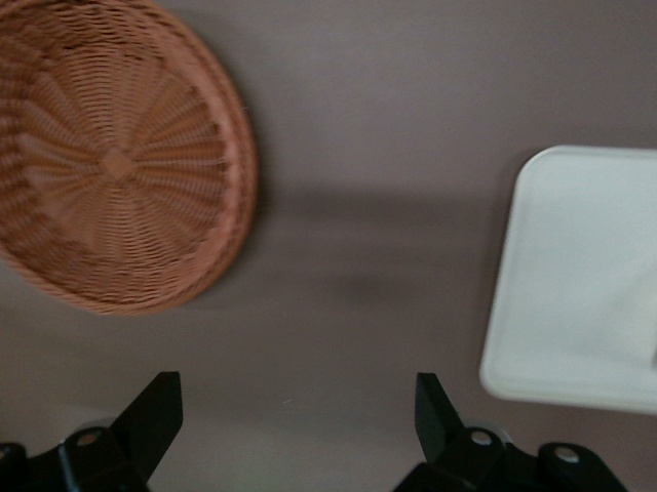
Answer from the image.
distance from camera to point (565,236)? [millimeters] 380 millimetres
Which is farther away in this picture, point (557,275) or point (18,320)? point (18,320)
What's the 3D distance point (421,295) to point (565,236)? [millimeters] 148 millimetres
